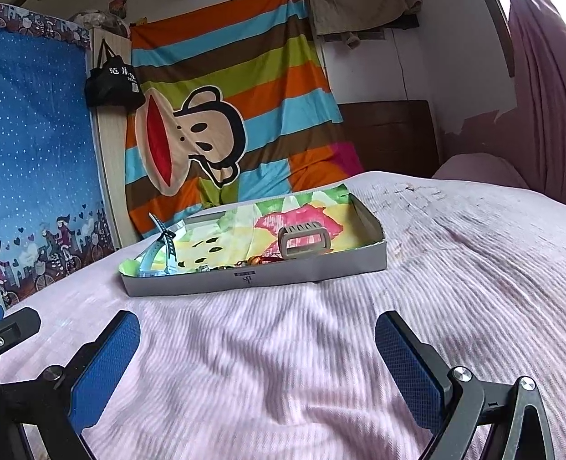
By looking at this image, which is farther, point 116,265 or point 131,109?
point 131,109

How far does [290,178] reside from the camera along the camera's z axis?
1426 mm

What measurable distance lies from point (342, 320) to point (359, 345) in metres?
0.035

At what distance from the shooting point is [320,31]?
4.815 ft

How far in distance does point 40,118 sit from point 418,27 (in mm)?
2230

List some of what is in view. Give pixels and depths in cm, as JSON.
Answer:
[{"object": "black bag", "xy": [114, 81], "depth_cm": 108.5}]

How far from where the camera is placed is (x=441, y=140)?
1.562 m

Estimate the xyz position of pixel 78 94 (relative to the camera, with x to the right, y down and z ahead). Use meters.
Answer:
(-0.977, -0.674, 0.973)

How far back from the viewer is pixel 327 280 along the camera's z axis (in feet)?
0.997

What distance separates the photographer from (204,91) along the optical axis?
158.1cm

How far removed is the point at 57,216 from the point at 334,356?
1153 mm

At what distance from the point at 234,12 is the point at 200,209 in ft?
4.565

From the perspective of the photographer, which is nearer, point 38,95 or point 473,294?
point 473,294

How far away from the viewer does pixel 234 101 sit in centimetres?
159.6

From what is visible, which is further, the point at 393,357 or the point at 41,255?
the point at 41,255

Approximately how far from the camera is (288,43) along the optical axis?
4.949ft

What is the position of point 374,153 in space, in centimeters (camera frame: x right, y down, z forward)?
(58.2, -47.6, 164.4)

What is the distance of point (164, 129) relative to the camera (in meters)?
1.461
